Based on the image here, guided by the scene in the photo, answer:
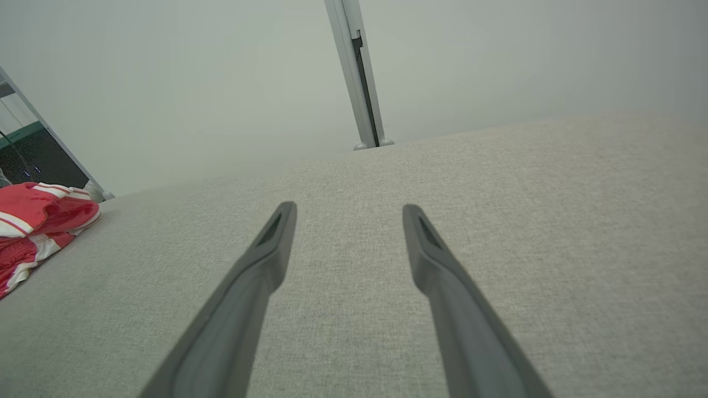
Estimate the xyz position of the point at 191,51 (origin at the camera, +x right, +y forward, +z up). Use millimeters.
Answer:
(-389, 641, 351)

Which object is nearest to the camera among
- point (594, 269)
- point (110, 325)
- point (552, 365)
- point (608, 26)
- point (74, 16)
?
point (552, 365)

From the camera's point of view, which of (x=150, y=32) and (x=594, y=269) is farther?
(x=150, y=32)

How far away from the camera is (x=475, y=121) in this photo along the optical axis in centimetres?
64.6

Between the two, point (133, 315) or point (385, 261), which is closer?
point (385, 261)

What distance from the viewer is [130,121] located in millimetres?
783

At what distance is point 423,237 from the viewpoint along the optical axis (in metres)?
0.087

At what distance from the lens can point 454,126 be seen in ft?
2.168

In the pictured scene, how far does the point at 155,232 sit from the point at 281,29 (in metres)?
0.487

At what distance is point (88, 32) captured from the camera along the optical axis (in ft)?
2.106

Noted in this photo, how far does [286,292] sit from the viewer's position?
0.222 meters

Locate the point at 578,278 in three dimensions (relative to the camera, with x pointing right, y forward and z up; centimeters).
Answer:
(15.2, 17.6, -5.5)

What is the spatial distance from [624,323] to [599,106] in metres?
0.638

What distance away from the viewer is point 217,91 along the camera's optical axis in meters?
0.692

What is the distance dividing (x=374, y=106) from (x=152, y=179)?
31.31 inches

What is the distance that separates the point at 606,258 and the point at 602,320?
0.051 metres

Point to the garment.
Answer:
(33, 220)

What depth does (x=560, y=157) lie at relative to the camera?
0.283 metres
